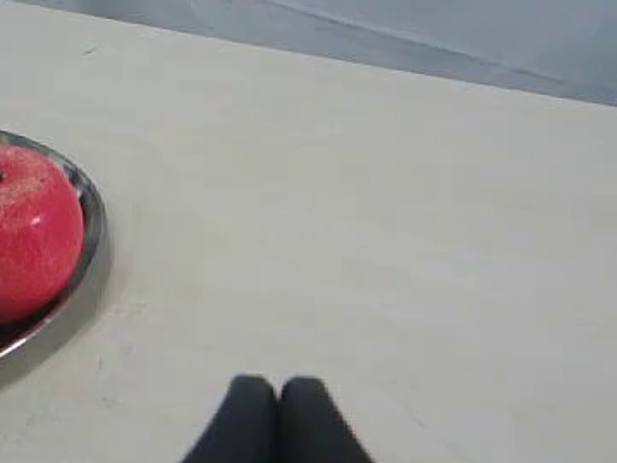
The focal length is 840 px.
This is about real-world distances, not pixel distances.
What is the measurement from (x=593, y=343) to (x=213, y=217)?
214 millimetres

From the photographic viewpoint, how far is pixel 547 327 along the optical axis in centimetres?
42.9

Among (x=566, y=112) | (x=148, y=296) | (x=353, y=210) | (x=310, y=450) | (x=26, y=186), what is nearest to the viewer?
(x=310, y=450)

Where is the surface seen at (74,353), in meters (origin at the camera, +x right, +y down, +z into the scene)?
(-0.108, 0.057, 0.388)

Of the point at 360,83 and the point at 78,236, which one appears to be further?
the point at 360,83

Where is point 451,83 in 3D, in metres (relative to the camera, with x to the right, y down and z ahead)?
(0.112, -0.117, 0.676)

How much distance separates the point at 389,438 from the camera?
36.1 centimetres

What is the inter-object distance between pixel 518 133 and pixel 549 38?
0.452m

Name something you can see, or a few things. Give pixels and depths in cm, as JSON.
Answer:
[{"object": "plate", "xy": [11, 338], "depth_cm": 37.8}]

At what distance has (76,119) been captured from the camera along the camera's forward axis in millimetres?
581

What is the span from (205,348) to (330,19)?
0.745 m

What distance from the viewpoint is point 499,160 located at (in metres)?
0.572

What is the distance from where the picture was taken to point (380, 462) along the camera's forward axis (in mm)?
349

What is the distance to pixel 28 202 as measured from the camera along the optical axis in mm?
371

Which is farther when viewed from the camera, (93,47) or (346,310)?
(93,47)

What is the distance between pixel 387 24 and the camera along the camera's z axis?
1.052 m

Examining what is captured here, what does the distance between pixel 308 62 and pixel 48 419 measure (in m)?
0.419

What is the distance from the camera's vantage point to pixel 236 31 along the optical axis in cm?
110.4
